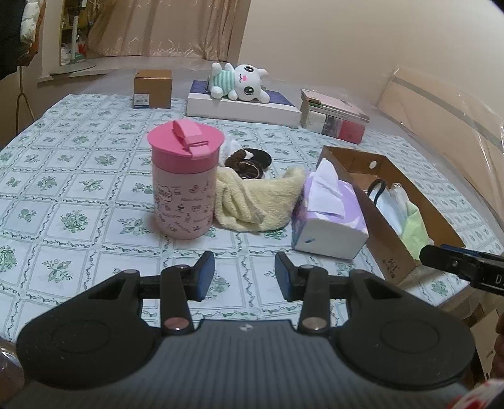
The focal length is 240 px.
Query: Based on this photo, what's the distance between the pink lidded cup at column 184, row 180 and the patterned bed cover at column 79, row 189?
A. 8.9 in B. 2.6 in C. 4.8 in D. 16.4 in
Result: A
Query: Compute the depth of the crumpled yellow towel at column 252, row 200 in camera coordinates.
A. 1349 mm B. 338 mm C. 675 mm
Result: B
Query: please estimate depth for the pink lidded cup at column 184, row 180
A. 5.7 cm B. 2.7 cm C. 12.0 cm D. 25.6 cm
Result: D
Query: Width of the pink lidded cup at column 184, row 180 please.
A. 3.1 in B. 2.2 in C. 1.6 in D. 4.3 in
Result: A
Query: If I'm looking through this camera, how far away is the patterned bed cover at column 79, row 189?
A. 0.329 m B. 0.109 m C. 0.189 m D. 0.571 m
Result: A
